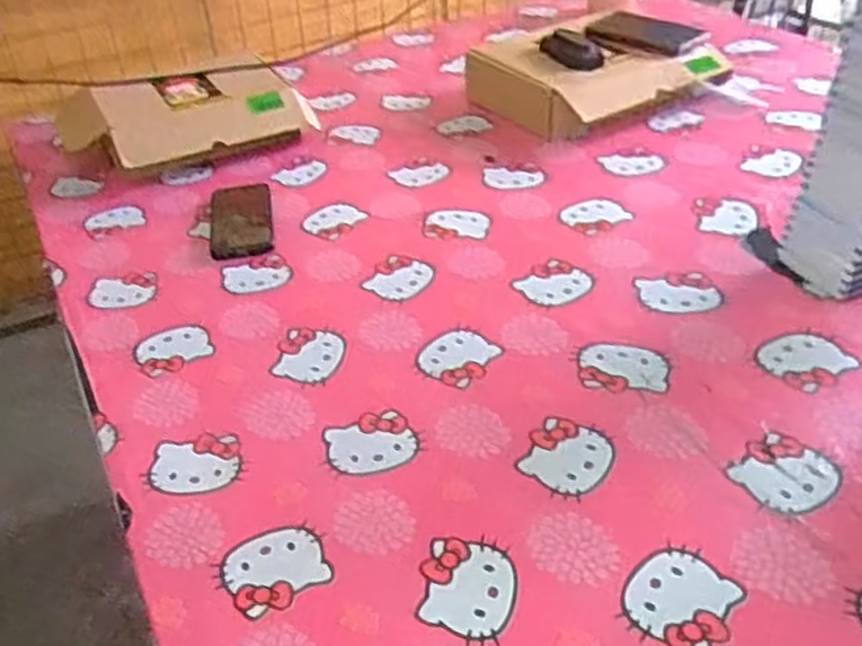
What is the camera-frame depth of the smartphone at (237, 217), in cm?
100.9
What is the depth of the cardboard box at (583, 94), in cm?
115.9
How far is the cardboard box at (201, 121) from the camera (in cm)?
115.2
